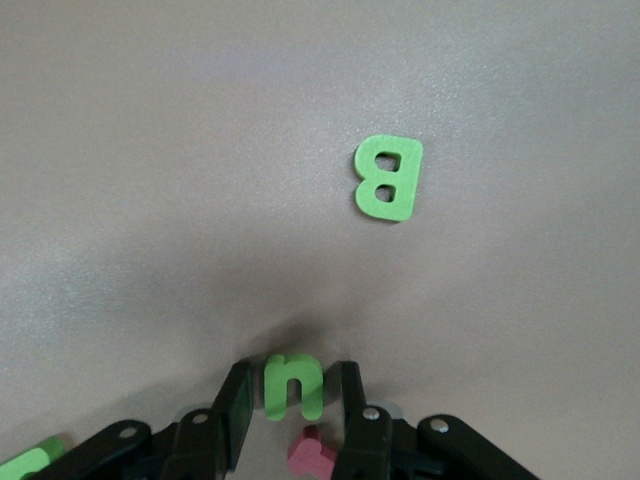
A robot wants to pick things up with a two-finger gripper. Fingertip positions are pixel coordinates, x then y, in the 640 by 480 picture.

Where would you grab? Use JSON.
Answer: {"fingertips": [[237, 381], [345, 385]]}

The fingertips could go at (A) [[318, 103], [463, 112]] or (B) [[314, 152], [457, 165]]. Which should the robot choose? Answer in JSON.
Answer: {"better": "B", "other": "misses"}

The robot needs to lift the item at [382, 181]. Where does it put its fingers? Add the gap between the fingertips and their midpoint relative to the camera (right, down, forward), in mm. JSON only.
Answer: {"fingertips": [[367, 263], [406, 91]], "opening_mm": 67, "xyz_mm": [25, -24, 150]}

